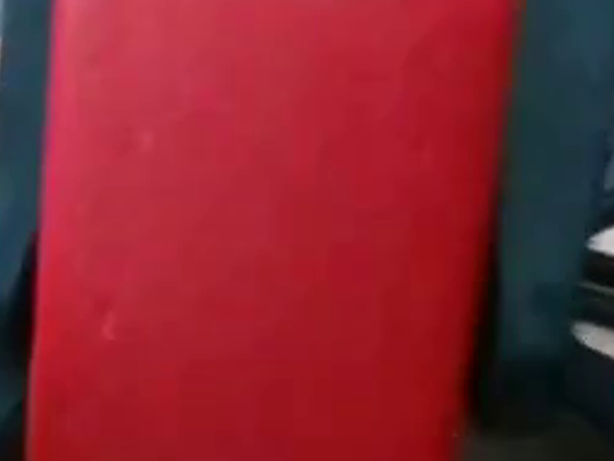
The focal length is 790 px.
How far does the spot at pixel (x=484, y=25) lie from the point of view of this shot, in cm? About 6.5 cm
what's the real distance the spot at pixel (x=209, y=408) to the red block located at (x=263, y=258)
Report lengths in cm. About 1.4 cm
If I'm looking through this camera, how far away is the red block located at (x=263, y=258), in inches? About 2.7 in
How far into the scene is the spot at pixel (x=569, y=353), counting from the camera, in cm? About 7.8 cm
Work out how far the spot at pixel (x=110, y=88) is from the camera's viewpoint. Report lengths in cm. About 6.2 cm
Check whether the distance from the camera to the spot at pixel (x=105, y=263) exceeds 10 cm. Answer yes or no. No
